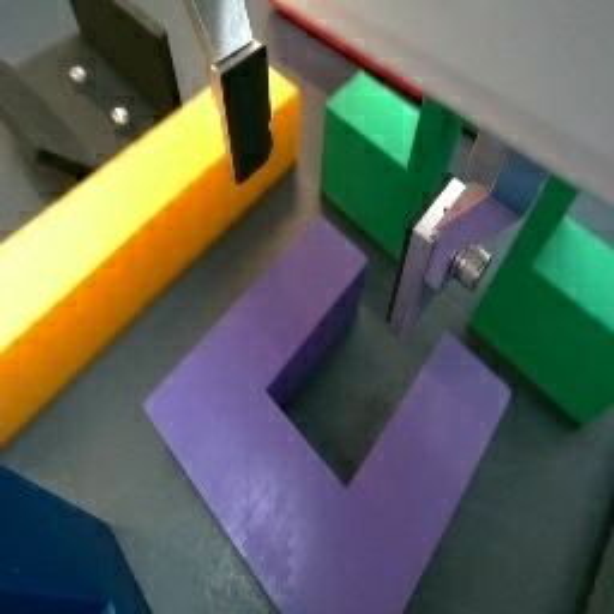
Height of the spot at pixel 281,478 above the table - 3.0cm
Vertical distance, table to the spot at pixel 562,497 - 0.0cm
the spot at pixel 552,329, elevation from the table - 2.9cm
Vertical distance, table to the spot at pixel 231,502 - 3.0cm
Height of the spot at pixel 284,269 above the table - 3.0cm
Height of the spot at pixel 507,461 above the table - 0.0cm
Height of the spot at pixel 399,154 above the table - 4.5cm
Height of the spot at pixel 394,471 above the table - 2.9cm
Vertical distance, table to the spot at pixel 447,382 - 3.0cm
